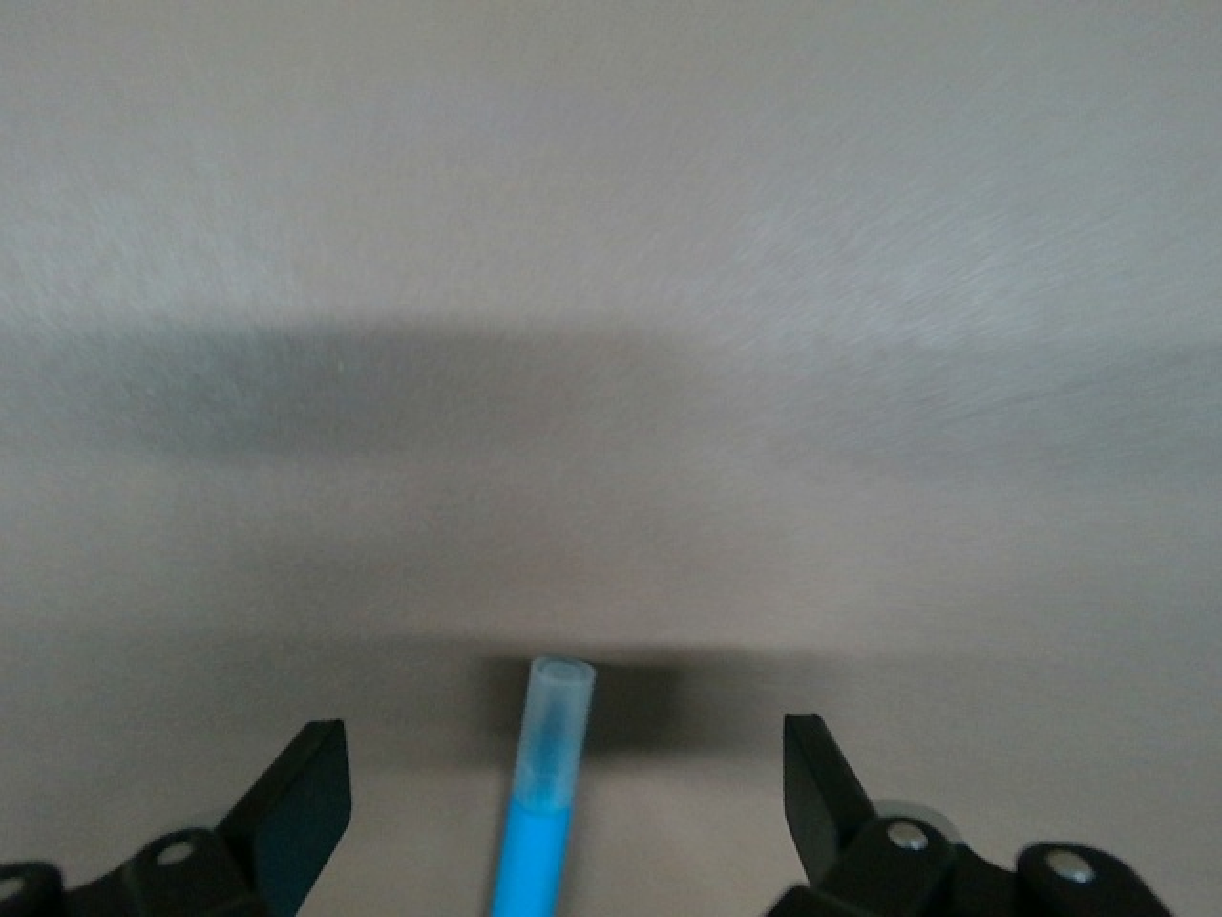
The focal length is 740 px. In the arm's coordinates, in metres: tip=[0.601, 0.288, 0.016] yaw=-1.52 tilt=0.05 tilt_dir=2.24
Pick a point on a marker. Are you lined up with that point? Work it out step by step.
Marker: at (535, 812)
Where the gripper would land: (571, 709)
Gap right in the image: about -0.008 m
Gap up in the image: about -0.024 m
Image right, in the arm's axes = (cos(yaw), sin(yaw)) = (cos(-1.52), sin(-1.52)) = (0.051, -0.999)
Image up, in the arm's axes = (-sin(yaw), cos(yaw)) = (0.999, 0.051)
Move = gap right * image right + gap up * image up = -0.008 * (0.051, -0.999) + (-0.024) * (0.999, 0.051) = (-0.024, 0.007) m
Target = tip + move = (0.601, 0.288) + (-0.024, 0.007) = (0.577, 0.295) m
Length of the move = sqrt((-0.024)^2 + 0.007^2) = 0.025 m
Lined up (within 0.02 m)? 0.025 >= 0.02, so no
